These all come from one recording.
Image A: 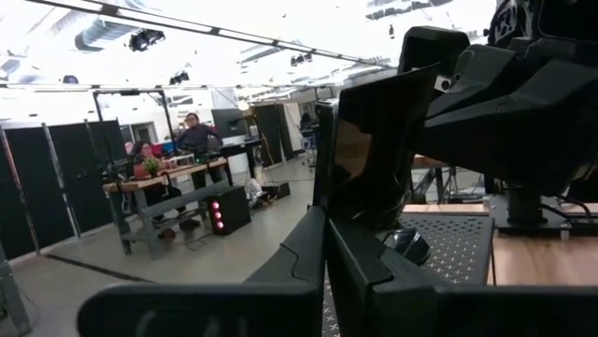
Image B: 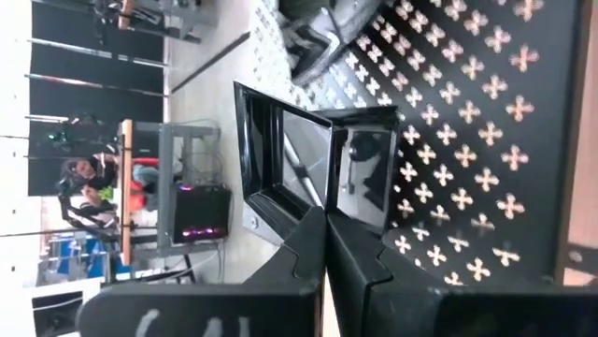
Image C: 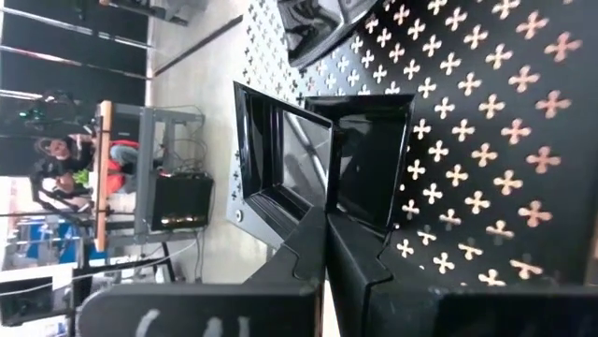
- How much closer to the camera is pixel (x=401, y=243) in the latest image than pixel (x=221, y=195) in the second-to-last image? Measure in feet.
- 8.6 ft
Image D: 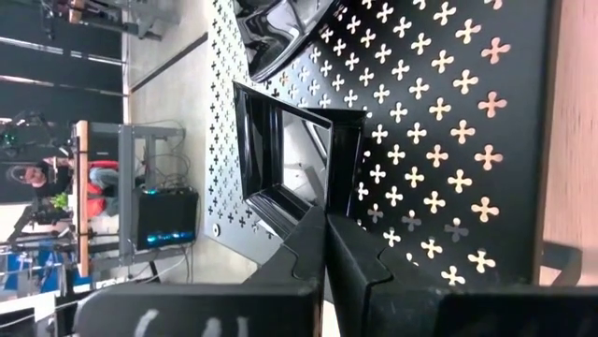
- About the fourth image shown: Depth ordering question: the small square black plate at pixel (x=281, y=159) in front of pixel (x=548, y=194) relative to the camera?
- yes
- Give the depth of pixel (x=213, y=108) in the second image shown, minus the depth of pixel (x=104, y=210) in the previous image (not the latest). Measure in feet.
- 2.0 ft
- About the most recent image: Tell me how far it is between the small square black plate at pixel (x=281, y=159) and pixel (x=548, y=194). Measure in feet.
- 0.6 ft
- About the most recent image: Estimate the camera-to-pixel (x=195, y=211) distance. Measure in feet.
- 8.8 ft
